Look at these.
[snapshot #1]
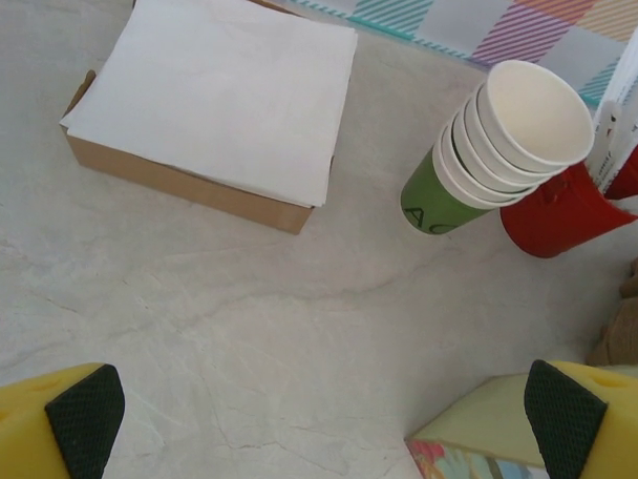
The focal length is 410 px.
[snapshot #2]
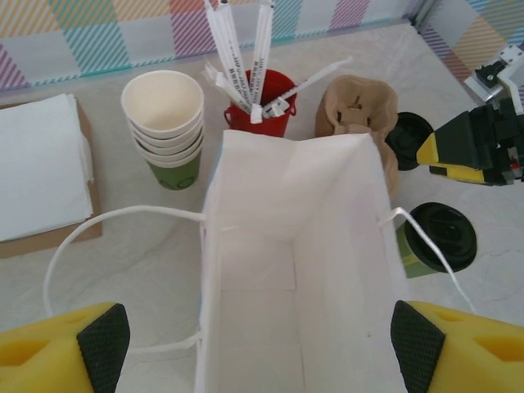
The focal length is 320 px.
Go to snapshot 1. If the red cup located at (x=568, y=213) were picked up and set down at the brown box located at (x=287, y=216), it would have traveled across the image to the left.
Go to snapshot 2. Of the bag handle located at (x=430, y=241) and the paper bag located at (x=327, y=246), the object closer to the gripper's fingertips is the paper bag.
